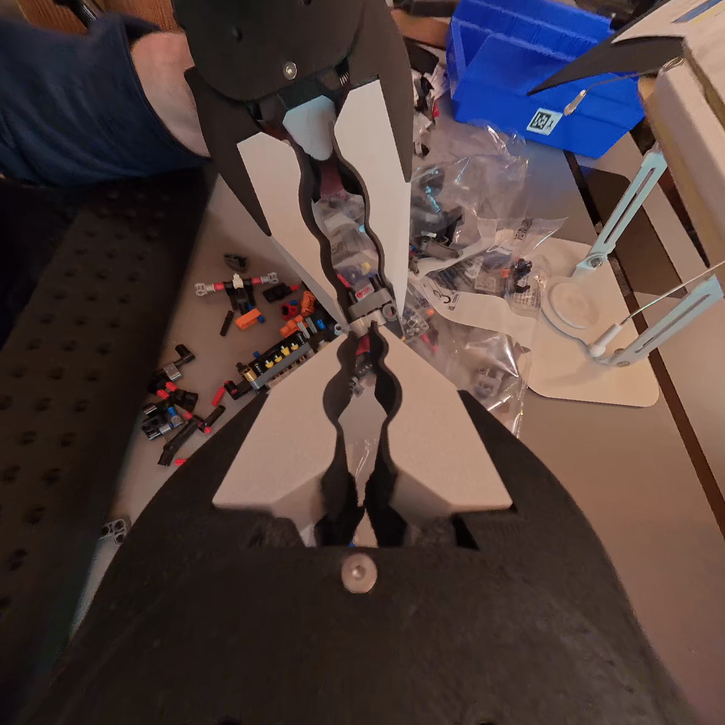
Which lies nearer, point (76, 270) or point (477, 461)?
point (477, 461)

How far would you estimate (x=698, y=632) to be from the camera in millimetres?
239

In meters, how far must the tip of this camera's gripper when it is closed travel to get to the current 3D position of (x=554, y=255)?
0.36

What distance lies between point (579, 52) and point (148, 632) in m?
0.87

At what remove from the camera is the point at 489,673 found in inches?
1.57

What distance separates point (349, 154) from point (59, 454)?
9.54 inches

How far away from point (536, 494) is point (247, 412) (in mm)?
75

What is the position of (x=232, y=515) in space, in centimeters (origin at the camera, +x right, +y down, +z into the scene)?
(-2.6, 3.1, 6.1)

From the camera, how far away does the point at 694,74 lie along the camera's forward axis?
0.22 metres

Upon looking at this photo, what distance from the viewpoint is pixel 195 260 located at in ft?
0.96

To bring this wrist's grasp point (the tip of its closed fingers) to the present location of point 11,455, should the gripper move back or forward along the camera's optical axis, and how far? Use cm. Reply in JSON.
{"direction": "forward", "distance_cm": 3.3}

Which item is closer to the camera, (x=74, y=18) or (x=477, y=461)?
(x=477, y=461)

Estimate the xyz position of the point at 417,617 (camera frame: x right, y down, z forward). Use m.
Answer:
(0.008, 0.037, 0.045)

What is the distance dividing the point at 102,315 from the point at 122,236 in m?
0.08

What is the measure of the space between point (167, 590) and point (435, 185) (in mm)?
313

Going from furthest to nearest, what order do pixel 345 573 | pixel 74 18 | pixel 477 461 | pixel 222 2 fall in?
1. pixel 74 18
2. pixel 222 2
3. pixel 477 461
4. pixel 345 573

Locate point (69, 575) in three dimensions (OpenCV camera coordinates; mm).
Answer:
(-166, 121, 172)

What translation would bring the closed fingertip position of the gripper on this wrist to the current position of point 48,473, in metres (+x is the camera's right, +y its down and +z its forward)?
(-0.191, 0.082, 0.032)

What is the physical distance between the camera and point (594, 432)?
0.30 metres

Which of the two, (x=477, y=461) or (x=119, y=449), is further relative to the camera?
(x=119, y=449)

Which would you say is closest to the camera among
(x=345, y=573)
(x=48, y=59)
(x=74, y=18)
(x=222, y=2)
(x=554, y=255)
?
(x=345, y=573)

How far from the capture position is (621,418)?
310 mm

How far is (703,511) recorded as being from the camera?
0.28m

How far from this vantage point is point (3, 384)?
202mm

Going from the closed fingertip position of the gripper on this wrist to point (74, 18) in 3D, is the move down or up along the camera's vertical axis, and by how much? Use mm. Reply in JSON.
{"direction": "up", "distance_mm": 510}

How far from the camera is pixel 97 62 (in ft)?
0.69

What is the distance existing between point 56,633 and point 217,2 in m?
0.31
